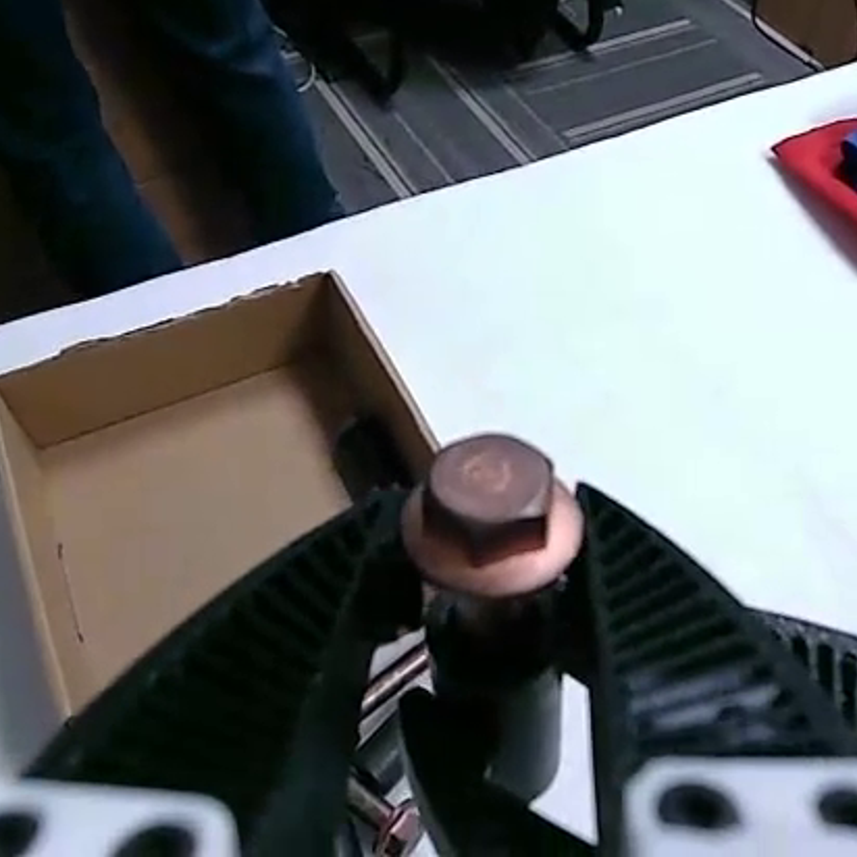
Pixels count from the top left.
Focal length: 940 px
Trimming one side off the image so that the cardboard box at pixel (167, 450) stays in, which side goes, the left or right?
right
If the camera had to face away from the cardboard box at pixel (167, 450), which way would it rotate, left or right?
right
